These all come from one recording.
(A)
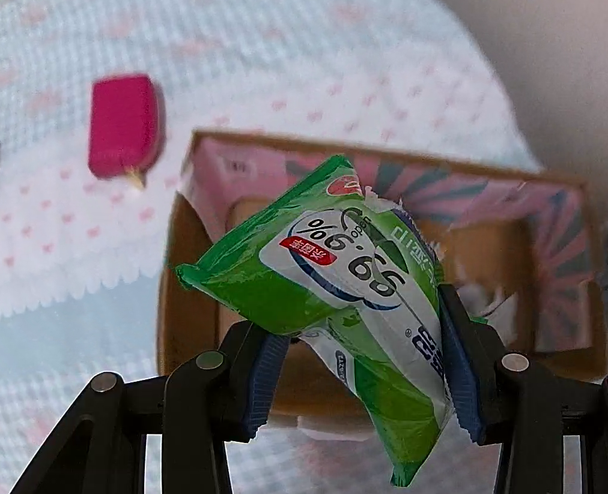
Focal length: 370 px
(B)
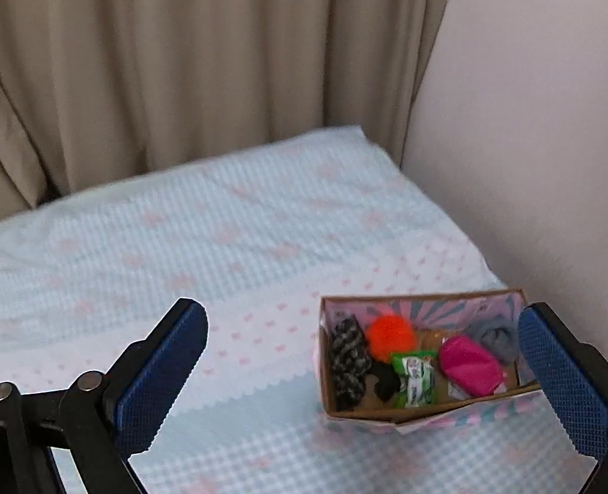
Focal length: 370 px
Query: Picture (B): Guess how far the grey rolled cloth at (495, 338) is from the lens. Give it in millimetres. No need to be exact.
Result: 494
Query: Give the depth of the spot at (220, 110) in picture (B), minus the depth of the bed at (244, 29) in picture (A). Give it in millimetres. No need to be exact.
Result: 482
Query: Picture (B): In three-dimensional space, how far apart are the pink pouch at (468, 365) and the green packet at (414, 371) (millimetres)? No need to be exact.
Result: 76
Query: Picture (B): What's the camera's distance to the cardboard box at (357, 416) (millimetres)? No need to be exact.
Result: 418
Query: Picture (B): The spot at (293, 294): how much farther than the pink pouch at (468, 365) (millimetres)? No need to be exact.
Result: 201
